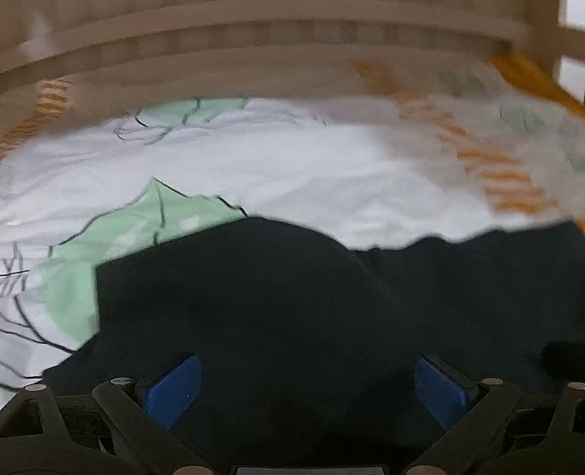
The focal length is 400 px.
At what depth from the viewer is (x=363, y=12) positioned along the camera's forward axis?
928 mm

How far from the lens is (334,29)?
0.974 metres

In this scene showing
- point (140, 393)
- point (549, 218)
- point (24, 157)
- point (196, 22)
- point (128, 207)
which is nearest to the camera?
point (140, 393)

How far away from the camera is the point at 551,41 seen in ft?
2.867

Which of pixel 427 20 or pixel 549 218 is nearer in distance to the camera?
pixel 549 218

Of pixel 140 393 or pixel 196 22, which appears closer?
pixel 140 393

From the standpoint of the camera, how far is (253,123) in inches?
23.03

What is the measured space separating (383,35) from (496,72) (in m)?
0.329

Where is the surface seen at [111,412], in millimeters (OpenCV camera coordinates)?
(-42, 39, 77)

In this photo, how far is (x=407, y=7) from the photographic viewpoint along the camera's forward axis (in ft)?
3.032

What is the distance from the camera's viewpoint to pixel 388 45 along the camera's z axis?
99.6cm

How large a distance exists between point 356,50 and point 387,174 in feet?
2.232

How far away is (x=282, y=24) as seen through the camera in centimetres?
95.4

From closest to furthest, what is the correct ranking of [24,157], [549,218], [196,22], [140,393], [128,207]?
[140,393] < [549,218] < [128,207] < [24,157] < [196,22]

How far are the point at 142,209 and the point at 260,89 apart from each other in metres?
0.466

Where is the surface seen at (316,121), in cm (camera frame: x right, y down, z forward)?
(3.5, -17.8, 58.7)

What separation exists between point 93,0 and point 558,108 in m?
1.193

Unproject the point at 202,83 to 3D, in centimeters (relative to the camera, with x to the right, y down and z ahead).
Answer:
(-20.4, -34.9, 82.8)

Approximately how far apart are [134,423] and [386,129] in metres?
0.528

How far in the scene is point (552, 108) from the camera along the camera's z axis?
26.97 inches

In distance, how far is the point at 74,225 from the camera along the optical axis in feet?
1.290

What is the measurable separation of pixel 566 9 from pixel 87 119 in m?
1.303

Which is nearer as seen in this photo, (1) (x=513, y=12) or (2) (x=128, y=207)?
(2) (x=128, y=207)
